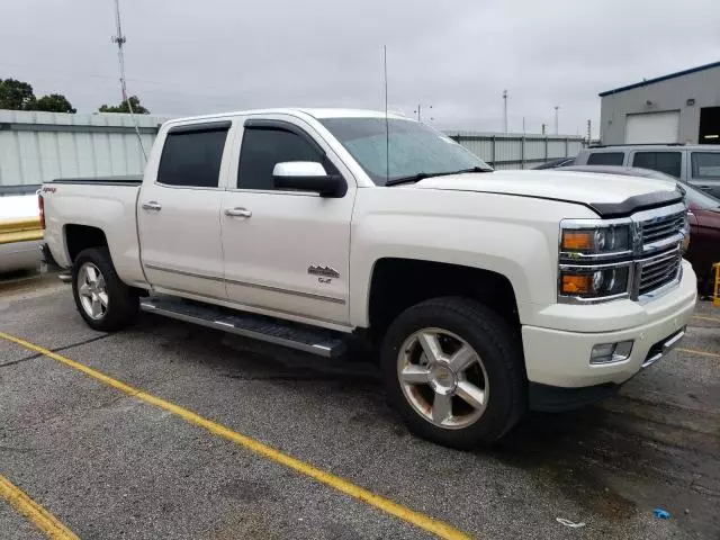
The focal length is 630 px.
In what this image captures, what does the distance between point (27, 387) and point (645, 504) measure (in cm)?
422

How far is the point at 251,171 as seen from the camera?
4.48 m

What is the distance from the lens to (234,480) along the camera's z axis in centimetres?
331

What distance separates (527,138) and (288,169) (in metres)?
22.4

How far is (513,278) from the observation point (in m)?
3.14

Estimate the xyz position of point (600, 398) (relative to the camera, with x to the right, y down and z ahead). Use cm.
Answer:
(123, 66, 323)

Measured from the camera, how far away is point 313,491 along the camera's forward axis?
3203mm

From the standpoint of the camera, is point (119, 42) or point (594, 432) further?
point (119, 42)

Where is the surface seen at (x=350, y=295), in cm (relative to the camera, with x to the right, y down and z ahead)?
(-6, 15, 384)

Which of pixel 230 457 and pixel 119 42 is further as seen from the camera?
pixel 119 42

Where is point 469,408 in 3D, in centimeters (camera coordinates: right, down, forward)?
(62, 79, 359)

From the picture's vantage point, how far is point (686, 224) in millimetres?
3932

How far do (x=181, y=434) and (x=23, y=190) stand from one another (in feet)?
29.4

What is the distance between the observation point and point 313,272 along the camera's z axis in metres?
4.00

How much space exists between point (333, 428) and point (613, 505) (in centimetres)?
166

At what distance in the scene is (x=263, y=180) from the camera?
4.40 m

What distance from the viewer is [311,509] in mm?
3041

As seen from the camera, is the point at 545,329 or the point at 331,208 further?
the point at 331,208

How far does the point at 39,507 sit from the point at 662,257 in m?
3.46

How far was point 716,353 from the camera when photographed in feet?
17.1

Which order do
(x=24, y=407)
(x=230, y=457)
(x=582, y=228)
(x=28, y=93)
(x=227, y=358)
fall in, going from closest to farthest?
(x=582, y=228), (x=230, y=457), (x=24, y=407), (x=227, y=358), (x=28, y=93)

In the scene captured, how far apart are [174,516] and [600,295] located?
7.55 feet

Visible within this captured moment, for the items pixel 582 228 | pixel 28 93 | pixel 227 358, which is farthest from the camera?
pixel 28 93
